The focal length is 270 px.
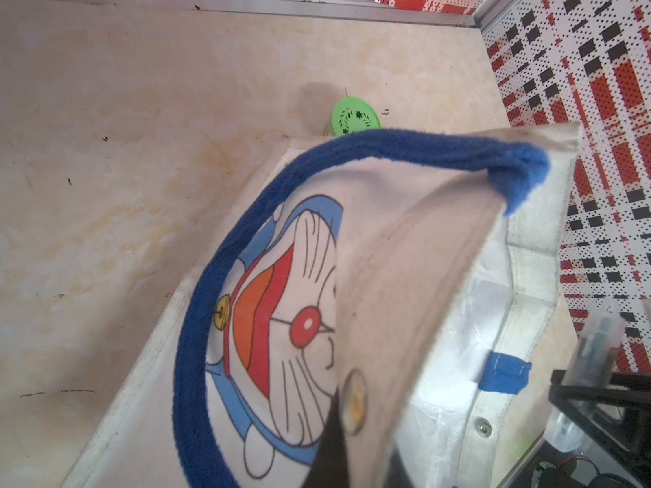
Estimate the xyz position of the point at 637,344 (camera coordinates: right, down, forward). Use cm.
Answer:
(62.4, 18.9, 48.5)

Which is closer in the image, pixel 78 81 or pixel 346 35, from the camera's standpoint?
pixel 78 81

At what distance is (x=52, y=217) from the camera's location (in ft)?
0.89

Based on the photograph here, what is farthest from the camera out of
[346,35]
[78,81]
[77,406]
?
[346,35]

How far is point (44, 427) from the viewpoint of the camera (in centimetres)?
25.3

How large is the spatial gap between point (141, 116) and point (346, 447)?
353 mm

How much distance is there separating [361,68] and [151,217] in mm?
344

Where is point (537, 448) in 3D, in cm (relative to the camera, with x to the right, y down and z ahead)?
(36.1, 32.7, 43.4)

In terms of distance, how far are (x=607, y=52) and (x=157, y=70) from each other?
26.69 inches

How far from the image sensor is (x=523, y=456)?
425 millimetres

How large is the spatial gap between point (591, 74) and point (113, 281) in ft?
2.49

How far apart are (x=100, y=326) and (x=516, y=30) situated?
2.650 feet

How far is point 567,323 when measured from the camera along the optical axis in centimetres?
51.3

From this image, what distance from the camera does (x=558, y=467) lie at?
0.41 meters

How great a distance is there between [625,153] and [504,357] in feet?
1.59

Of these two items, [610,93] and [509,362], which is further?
[610,93]

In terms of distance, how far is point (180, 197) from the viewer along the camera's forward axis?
0.31m

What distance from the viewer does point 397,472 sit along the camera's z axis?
0.195 ft

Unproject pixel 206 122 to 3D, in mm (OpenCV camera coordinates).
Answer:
(-133, -130, 327)

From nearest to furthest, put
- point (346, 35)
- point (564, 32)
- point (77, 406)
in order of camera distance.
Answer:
point (77, 406) < point (346, 35) < point (564, 32)

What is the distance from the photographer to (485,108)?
507 mm

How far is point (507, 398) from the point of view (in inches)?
8.87

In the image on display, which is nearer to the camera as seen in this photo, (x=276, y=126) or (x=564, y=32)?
(x=276, y=126)
